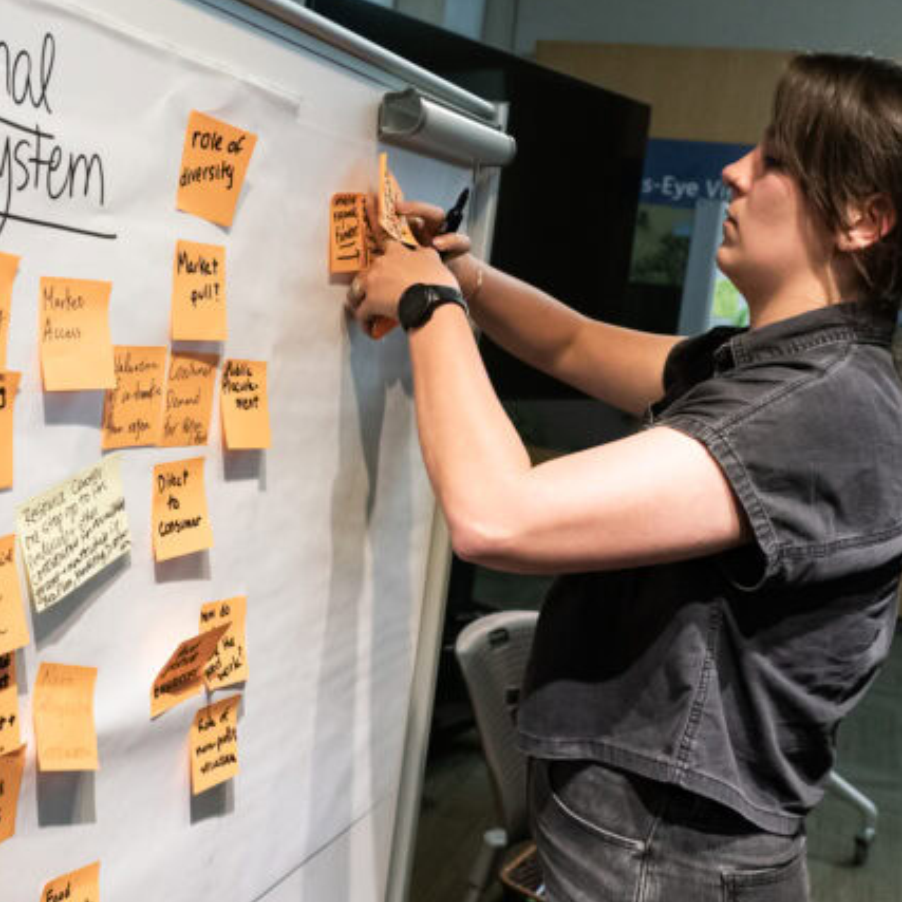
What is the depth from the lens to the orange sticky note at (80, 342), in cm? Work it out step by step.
Opposite edges: (74, 277), (77, 392)
Physical size parallel to the image plane ≈ 7.7 cm
Apparent size = √((77 − 74)² + (392 − 277)²) = 115 px
Focal length ≈ 1210 px
Depth = focal length × physical size ÷ apparent size = 1210 × 7.7 ÷ 115 = 81.0 cm
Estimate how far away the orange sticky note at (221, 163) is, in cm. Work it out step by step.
Opposite edges: (224, 122), (196, 218)
Physical size parallel to the image plane ≈ 7.6 cm
Apparent size = √((224 − 196)² + (218 − 122)²) = 100 px
Depth = focal length × physical size ÷ apparent size = 1210 × 7.6 ÷ 100 = 92.0 cm
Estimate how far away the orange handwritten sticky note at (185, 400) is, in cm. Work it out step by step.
Opposite edges: (195, 353), (183, 447)
Physical size parallel to the image plane ≈ 7.5 cm
Apparent size = √((195 − 183)² + (447 − 353)²) = 95 px
Depth = focal length × physical size ÷ apparent size = 1210 × 7.5 ÷ 95 = 95.5 cm
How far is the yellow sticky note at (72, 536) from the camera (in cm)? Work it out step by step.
Opposite edges: (113, 459), (33, 613)
Physical size parallel to the image plane ≈ 12.2 cm
Apparent size = √((113 − 33)² + (613 − 459)²) = 174 px
Depth = focal length × physical size ÷ apparent size = 1210 × 12.2 ÷ 174 = 84.8 cm
